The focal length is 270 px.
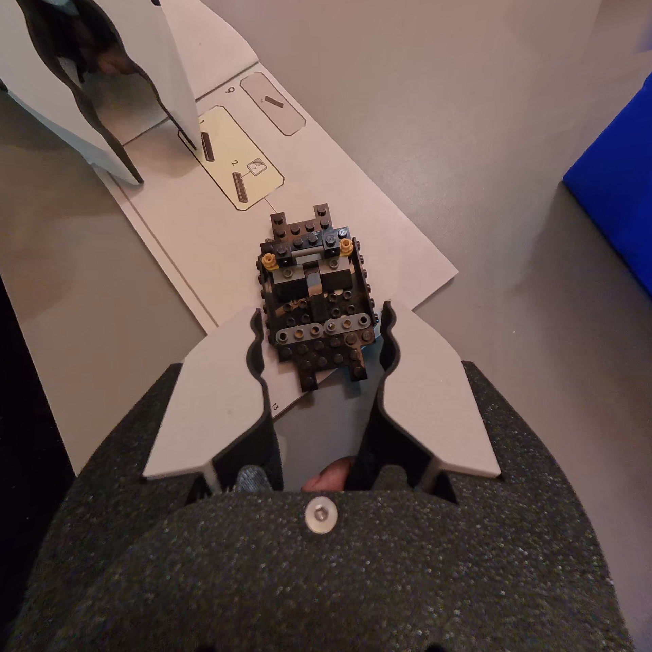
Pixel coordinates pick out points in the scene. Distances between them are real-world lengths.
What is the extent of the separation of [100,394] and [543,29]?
0.357 meters

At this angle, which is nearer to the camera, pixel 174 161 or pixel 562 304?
pixel 562 304

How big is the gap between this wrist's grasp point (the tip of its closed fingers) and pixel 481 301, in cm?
8.6

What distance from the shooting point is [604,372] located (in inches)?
5.45

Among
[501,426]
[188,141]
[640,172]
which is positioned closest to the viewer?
[501,426]

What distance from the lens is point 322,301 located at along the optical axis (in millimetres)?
139

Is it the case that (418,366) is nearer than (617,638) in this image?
No

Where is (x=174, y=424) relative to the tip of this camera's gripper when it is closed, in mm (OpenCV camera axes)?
(-38, 35, -74)

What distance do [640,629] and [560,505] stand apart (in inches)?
5.59

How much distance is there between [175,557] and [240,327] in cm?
7.3

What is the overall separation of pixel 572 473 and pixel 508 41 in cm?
26.5

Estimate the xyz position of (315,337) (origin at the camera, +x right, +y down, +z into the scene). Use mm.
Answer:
(-5, 6, 136)

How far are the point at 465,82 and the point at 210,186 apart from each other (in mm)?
177

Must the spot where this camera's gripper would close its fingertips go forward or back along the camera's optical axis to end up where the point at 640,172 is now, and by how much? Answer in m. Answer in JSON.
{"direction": "back", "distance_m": 0.020}

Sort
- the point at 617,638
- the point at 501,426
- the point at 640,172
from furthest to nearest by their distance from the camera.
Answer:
1. the point at 640,172
2. the point at 501,426
3. the point at 617,638

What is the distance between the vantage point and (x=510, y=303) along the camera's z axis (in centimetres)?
14.7

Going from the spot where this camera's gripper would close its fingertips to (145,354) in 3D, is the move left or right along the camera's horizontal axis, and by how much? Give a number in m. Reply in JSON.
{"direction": "left", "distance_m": 0.096}

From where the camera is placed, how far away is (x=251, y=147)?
0.171 meters

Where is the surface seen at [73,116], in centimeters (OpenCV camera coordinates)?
(-12.3, -10.2, 13.4)

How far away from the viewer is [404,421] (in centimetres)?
7.1

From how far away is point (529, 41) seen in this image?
0.182m

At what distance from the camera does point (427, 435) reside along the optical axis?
0.222 ft

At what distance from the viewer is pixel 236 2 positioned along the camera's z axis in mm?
197

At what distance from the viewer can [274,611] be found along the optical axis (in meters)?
0.039

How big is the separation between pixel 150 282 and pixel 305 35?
0.651 ft

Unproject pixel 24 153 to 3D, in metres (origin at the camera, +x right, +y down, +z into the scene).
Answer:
(-0.194, -0.111, 0.176)

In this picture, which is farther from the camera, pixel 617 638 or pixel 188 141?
pixel 188 141
